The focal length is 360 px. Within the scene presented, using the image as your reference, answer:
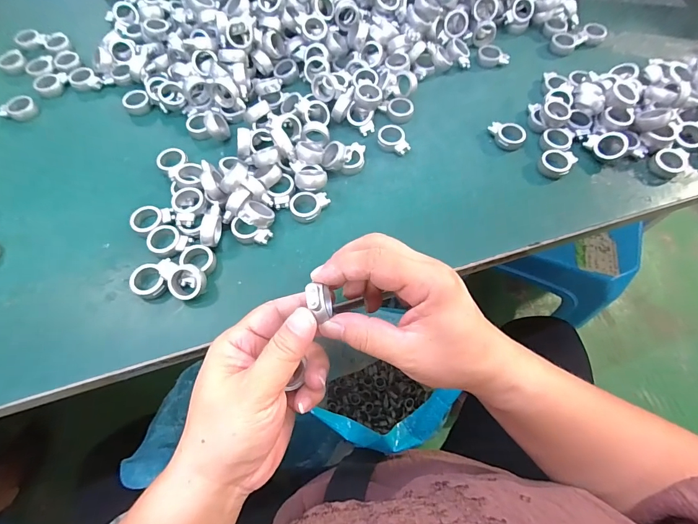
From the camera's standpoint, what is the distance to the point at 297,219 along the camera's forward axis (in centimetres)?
30.5

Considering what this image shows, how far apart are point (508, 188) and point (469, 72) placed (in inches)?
6.16

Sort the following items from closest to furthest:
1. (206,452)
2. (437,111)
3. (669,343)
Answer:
(206,452) → (437,111) → (669,343)

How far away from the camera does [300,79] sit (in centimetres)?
38.2

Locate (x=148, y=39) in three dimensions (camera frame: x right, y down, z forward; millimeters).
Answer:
(-223, -246, 401)

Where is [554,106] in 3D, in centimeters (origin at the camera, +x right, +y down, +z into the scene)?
(19.6, -14.9, 34.6)

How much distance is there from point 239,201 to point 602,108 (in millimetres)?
338

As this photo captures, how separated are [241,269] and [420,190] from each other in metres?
0.17

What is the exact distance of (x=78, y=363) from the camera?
10.17 inches

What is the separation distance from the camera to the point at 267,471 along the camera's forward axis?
211 millimetres

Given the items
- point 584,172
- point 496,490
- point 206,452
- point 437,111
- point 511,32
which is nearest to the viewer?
point 206,452

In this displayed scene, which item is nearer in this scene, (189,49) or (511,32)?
(189,49)

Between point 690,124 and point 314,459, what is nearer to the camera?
point 690,124

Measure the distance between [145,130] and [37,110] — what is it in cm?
12.1

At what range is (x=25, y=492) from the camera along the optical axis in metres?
0.83

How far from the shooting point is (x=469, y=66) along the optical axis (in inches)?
15.32

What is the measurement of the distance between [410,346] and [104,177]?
31.0 centimetres

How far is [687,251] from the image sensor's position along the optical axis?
1040 mm

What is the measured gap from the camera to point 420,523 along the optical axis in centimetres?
19.0

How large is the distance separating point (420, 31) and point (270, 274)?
0.974 ft

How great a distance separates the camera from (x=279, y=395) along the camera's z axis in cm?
19.9

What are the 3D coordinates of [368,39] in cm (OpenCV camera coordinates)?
(2.0, -22.8, 37.0)
